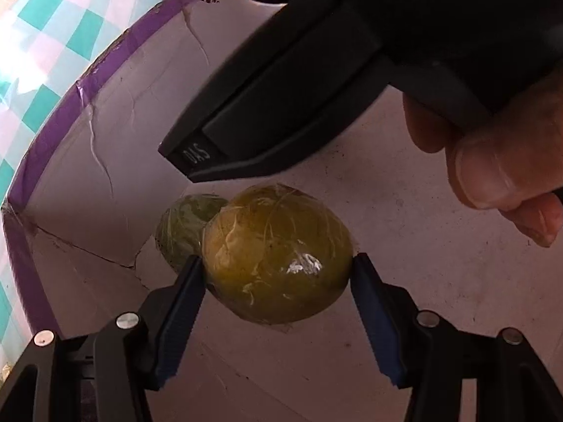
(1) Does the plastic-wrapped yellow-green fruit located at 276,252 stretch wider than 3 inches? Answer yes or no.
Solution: no
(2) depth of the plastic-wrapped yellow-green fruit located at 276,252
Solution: about 4.0 inches
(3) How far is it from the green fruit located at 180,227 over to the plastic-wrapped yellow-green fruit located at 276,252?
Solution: about 3.5 inches
